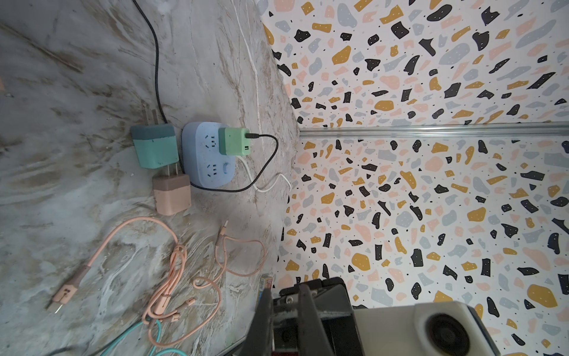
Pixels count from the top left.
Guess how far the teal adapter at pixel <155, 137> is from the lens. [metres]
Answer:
Approx. 0.227 metres.
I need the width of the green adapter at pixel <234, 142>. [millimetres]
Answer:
Approx. 51 millimetres.
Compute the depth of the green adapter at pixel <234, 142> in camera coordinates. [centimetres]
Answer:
Approx. 31.5 centimetres.
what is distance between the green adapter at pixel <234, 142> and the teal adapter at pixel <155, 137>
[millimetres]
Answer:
Approx. 113 millimetres.
